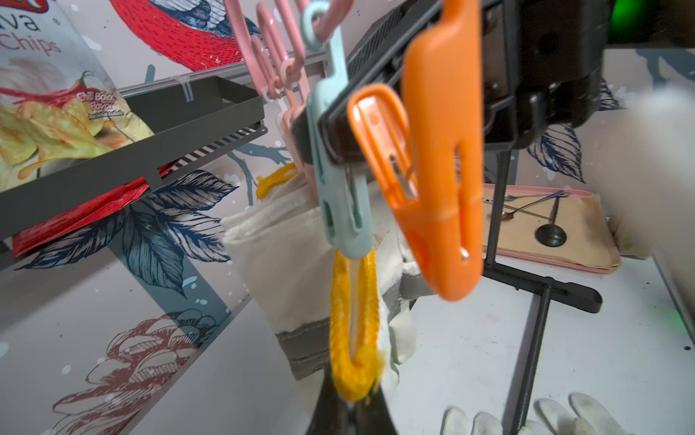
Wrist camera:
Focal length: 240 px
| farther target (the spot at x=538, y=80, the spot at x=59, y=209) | The spot at x=59, y=209 |
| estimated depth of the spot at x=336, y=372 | 73mm |
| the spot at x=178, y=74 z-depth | 447mm |
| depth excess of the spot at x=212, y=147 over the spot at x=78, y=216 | 108mm |
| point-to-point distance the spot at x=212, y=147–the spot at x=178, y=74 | 214mm |
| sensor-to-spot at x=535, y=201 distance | 619mm |
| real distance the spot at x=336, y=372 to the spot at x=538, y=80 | 120mm |
